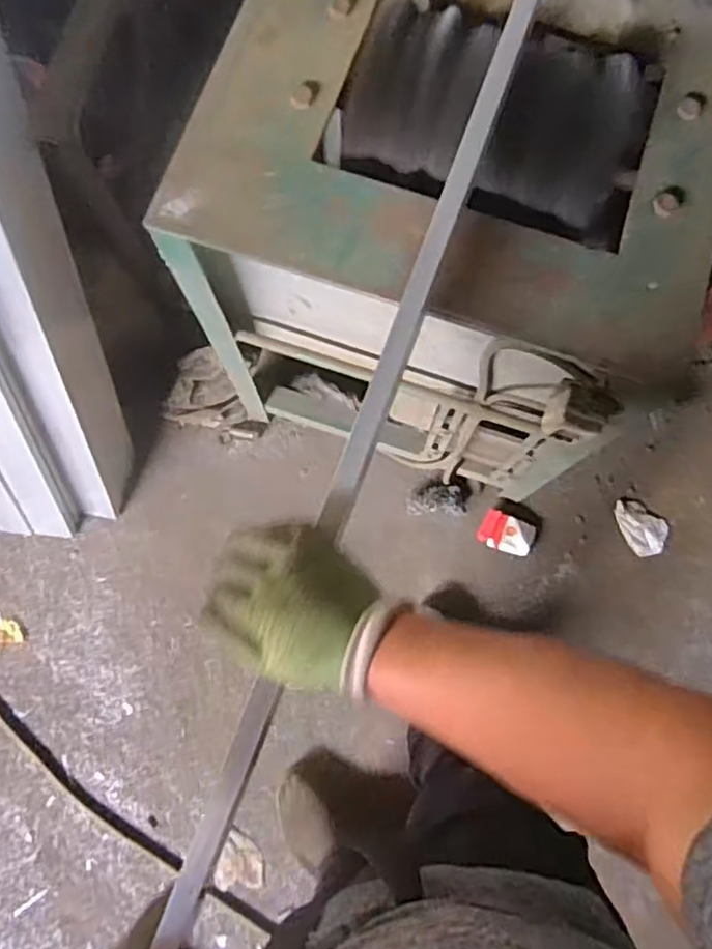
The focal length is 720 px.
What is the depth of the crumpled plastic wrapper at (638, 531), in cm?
147.0
